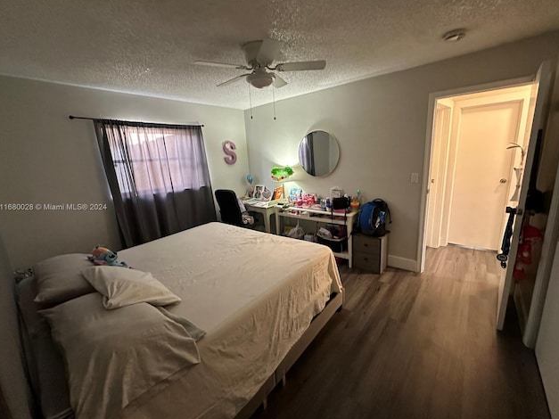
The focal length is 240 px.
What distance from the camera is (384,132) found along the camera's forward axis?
2813 millimetres

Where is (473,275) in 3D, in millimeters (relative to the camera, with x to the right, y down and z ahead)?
(2180, 744, 2743)

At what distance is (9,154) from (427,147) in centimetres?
406

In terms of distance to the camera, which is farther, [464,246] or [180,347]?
[464,246]

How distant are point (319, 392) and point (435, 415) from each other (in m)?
0.64

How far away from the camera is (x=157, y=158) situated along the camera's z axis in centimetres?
319

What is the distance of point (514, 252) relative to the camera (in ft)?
5.77

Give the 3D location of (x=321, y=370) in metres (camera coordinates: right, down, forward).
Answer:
(0.29, 1.11, 1.68)

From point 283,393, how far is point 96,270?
53.4 inches

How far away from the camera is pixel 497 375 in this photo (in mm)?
1564

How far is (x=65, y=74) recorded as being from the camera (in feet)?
7.26

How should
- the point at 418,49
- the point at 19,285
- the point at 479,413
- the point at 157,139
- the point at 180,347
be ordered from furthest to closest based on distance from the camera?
the point at 157,139 > the point at 418,49 > the point at 19,285 > the point at 479,413 > the point at 180,347

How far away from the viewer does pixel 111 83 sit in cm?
253

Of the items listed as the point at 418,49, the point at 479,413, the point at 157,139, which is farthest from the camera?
the point at 157,139

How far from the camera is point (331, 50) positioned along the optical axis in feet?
6.56

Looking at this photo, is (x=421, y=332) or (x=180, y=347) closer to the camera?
(x=180, y=347)

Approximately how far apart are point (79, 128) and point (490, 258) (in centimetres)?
513

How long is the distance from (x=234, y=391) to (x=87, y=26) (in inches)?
89.1

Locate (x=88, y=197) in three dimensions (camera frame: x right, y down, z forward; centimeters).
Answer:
(-215, -14, 272)

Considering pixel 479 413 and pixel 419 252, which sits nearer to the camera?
pixel 479 413

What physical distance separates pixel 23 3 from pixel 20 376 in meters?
1.74

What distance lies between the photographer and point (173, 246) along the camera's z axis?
233 centimetres

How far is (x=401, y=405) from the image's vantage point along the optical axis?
1.43 m
